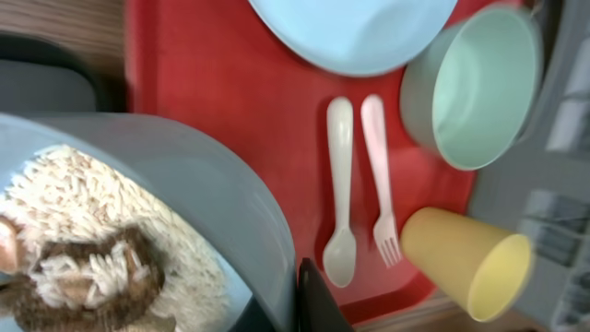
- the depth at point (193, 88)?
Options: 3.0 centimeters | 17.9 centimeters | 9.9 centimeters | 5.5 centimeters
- 17.9 centimeters
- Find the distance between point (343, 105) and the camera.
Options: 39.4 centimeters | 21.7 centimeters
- 21.7 centimeters
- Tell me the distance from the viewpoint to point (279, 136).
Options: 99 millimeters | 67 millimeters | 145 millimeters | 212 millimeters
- 212 millimeters
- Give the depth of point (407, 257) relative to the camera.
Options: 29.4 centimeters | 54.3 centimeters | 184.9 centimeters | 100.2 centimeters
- 29.4 centimeters
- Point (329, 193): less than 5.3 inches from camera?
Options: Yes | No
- No
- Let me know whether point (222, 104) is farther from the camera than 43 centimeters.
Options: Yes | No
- No
